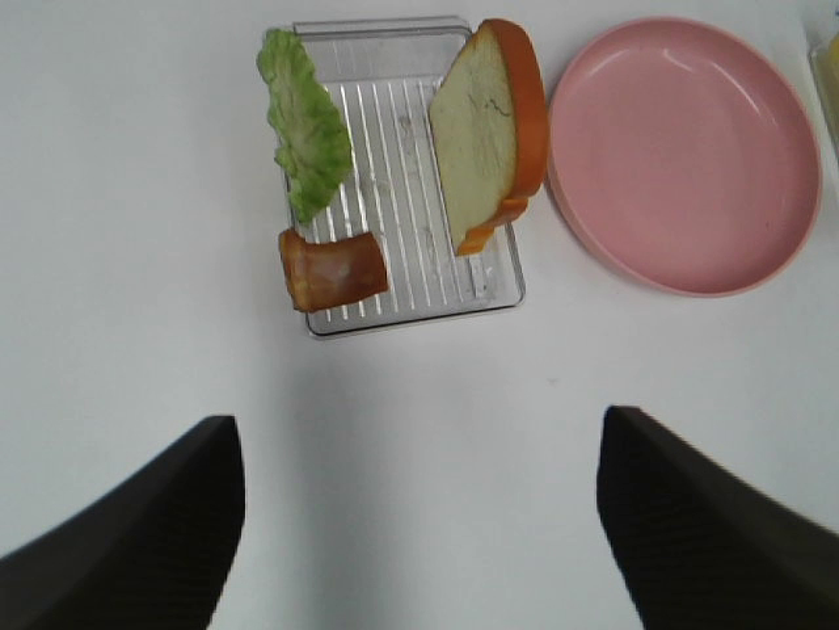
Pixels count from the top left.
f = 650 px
Hey, can you tell whether the tray near (383, 68) is left or right of the gripper in this picture?
left

If you compare how far the plate near (686, 169) and the slice are from the gripper's fingertips, which one is farther?
the plate

To avoid the tray near (383, 68), does the gripper need to move down or up in the image?
down

Is 80 centimeters forward too short, in the sense that the gripper's fingertips would stop short of the tray near (383, 68)?
no

